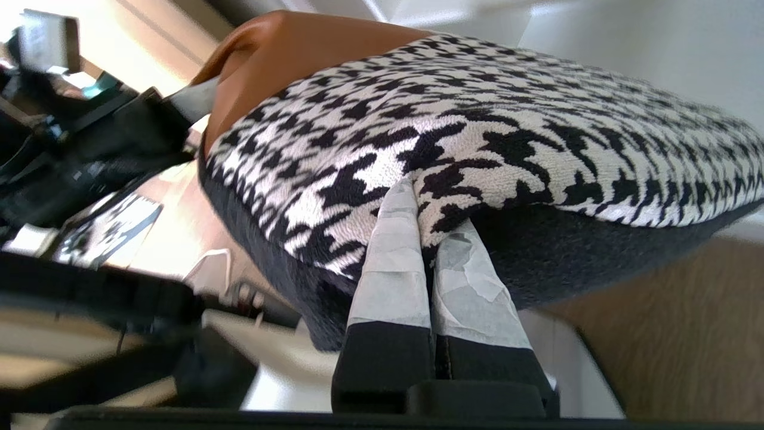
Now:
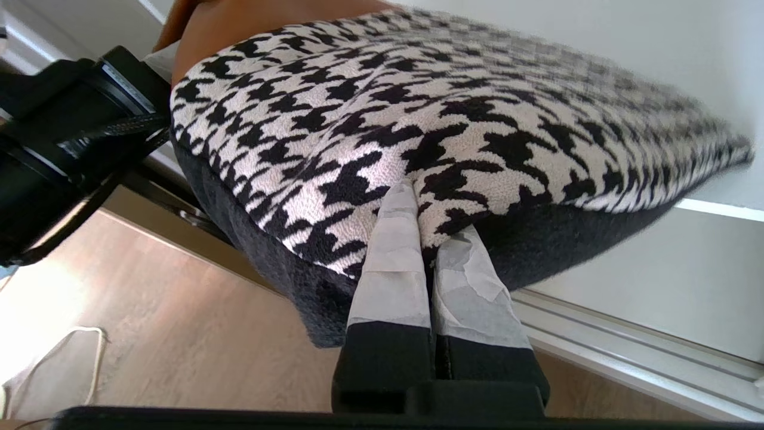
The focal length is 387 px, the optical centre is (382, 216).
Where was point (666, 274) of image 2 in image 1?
[746, 115]
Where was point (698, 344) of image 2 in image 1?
out of view
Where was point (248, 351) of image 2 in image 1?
hidden
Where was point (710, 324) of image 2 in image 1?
out of view
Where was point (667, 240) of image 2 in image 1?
[748, 86]
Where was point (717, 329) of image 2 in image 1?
out of view
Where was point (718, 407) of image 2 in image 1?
out of view
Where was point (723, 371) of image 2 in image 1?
out of view
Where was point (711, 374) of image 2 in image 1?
out of view
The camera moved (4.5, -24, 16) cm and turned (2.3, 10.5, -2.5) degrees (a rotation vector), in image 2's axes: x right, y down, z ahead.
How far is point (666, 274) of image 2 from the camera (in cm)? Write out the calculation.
Same point in image 1: (746, 115)
Lens distortion: small
Corrected for the turn = (746, 115) rotated by (-2.3, -10.5, 2.5) degrees = (632, 156)
Disparity in y = 156 - 274 = -118 px
Pixels from centre = 156 - 216 = -60 px
Depth = (focal length * move down - pixels from centre * move ahead) / disparity = (387 * (-24) - (-60) * 16) / (-118) = (-9288 - (-960)) / (-118) = -8328 / (-118) = 70.6 cm
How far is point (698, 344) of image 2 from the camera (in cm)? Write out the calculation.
Same point in image 1: out of view, so can't triangulate
Depth ~ 63.8 cm
